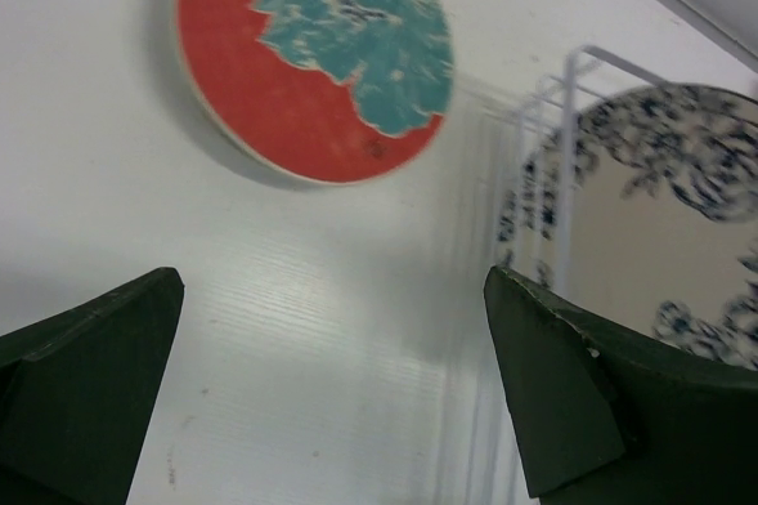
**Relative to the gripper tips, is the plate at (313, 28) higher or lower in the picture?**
In the picture, the plate at (313, 28) appears higher than the gripper tips.

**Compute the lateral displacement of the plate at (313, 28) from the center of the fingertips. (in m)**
0.020 meters to the left to line up with the plate at (313, 28).

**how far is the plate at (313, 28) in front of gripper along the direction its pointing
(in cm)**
About 25.9 centimeters along the axis.

